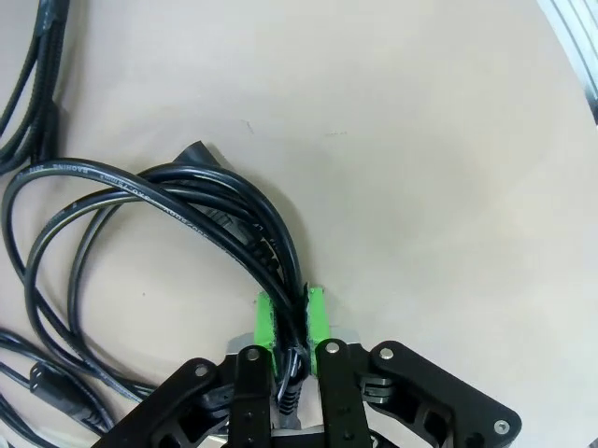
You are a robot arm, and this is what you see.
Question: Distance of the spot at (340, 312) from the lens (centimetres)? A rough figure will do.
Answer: 16

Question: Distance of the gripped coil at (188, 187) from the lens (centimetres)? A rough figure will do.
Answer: 13

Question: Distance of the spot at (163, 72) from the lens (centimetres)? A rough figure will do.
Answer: 12

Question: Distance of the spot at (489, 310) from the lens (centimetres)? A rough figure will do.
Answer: 17

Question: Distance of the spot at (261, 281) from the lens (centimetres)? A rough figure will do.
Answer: 13

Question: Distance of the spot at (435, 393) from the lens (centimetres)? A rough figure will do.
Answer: 8

